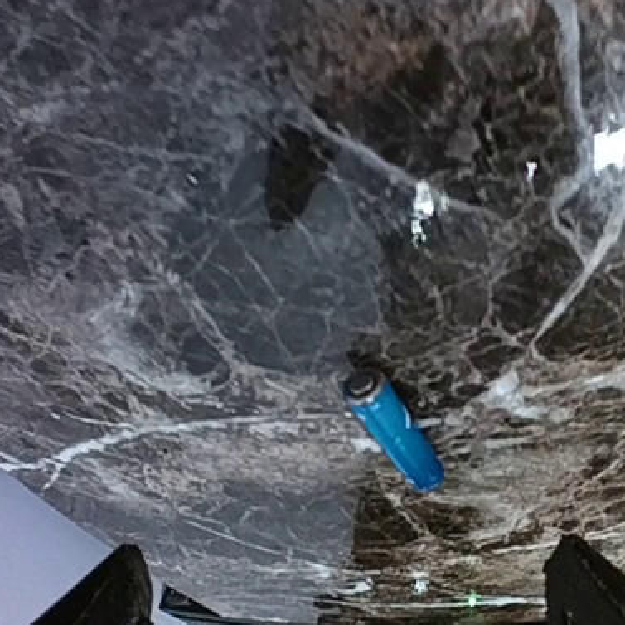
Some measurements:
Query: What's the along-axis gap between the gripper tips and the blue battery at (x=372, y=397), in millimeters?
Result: Approximately 37 mm.
